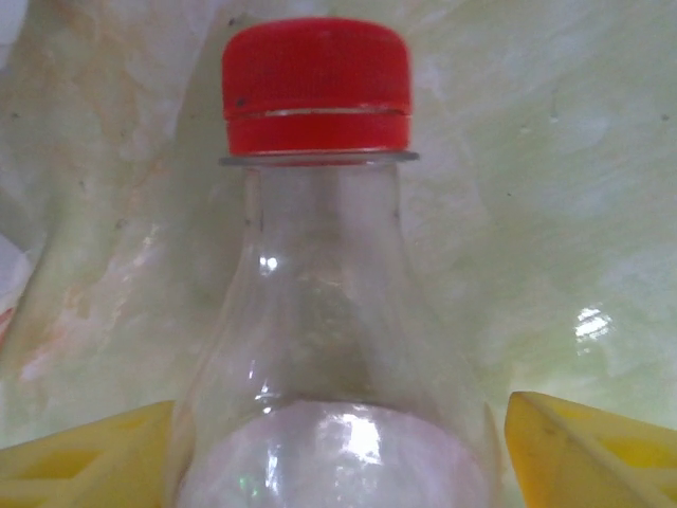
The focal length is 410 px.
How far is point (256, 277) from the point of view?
0.106m

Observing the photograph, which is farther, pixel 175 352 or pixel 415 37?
pixel 175 352

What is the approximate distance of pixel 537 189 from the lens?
9.3cm

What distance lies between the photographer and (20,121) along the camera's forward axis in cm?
11.3

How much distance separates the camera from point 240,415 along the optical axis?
0.307 ft

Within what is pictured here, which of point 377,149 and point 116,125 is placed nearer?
point 377,149

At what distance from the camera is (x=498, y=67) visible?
0.089 m

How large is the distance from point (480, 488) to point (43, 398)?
0.138 metres

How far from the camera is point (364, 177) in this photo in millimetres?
93

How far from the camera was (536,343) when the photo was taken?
3.96 inches

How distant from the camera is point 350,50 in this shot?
0.063m

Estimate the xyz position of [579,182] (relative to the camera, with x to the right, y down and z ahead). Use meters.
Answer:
(0.053, -0.016, 0.091)

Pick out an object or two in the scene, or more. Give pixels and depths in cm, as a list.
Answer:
- bottle [318,350]: 10.0 cm

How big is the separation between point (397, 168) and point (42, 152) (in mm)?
99

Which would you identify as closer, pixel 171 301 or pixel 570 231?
pixel 570 231

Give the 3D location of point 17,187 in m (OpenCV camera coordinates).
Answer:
(-0.094, -0.019, 0.119)

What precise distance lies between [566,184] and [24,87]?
0.141 m

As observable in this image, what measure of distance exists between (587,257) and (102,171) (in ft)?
0.414
